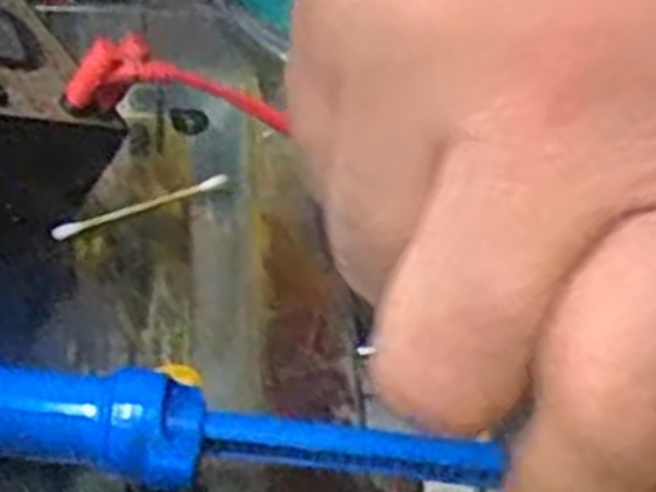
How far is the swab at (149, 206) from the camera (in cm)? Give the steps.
Endpoints: (50, 236), (230, 179)
Real size: about 7.1 cm
Apparent size = sqrt((230 - 50)^2 + (236 - 179)^2) = 189 px
Focal length: about 1170 px
Depth = focal length * real size / apparent size = 1170 * 7.1 / 189 = 44.0 cm
